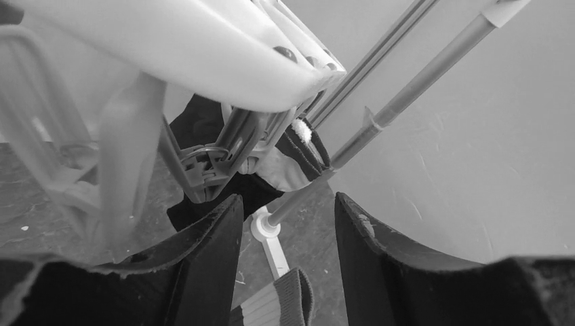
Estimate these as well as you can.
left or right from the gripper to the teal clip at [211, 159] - left
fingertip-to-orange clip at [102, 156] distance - 103 millimeters
